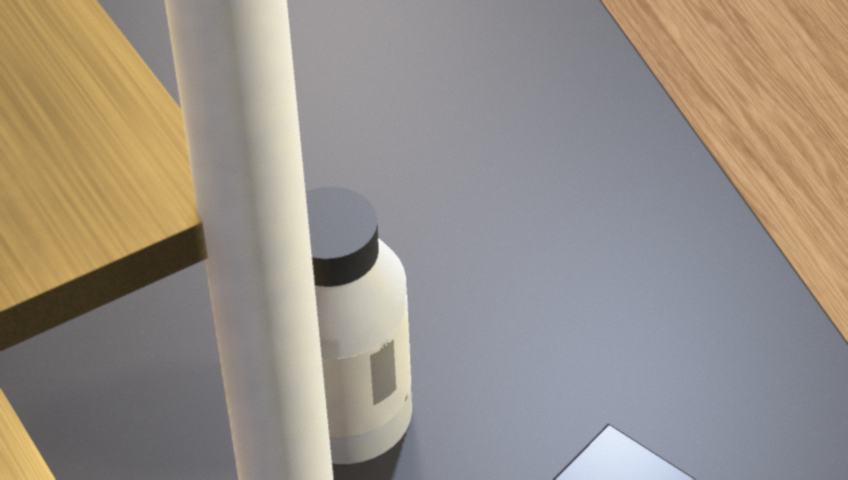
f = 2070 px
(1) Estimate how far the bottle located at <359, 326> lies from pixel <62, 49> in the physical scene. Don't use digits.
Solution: Eleven inches
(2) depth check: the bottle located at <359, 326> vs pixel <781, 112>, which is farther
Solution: Pixel <781, 112>
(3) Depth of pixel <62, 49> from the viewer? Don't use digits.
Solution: Fourteen inches
